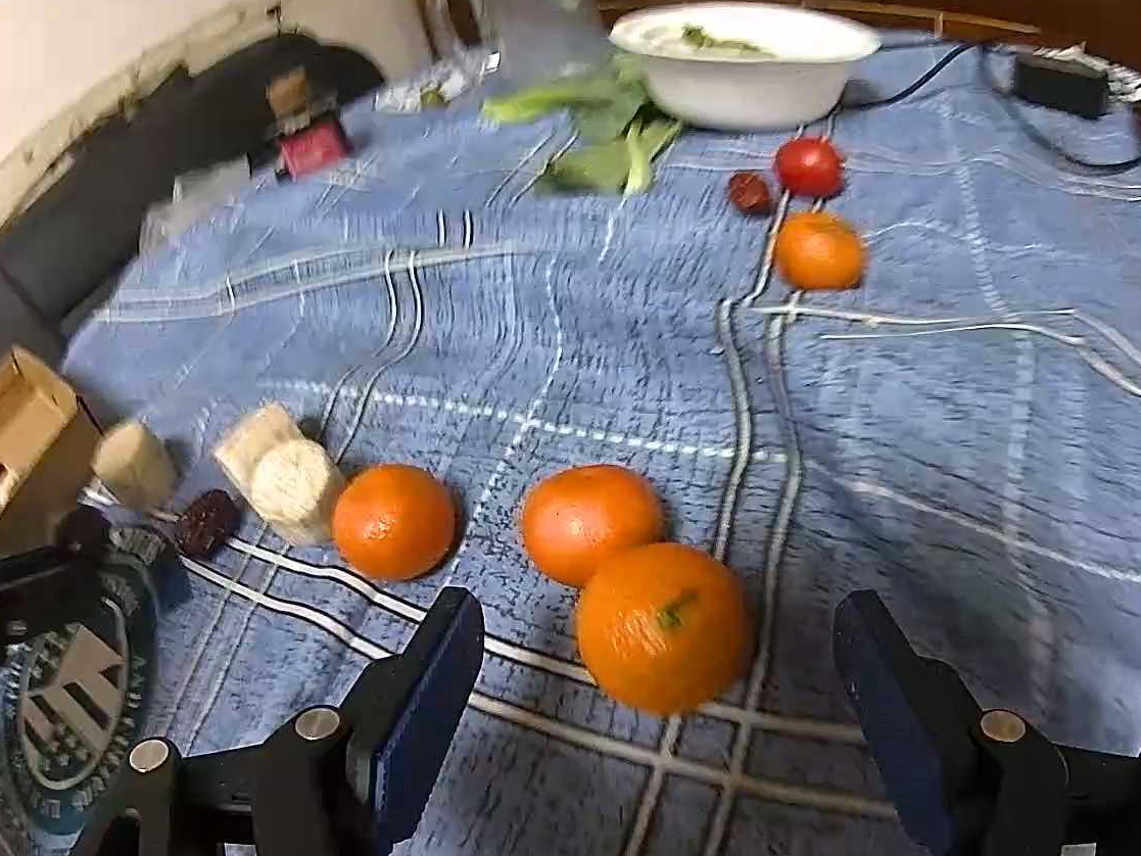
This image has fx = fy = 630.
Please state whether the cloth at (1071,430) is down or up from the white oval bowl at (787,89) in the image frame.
down

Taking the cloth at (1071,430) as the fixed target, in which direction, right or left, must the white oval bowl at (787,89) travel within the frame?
right

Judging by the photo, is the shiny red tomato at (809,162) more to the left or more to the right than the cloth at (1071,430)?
left

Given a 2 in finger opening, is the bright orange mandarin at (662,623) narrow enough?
Yep

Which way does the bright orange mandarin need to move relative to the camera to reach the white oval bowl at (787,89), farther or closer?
farther

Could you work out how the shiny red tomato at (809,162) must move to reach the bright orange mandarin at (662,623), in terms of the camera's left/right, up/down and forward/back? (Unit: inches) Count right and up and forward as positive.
[-3, -6, -5]

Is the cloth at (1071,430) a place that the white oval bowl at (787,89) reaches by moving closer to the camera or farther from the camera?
closer

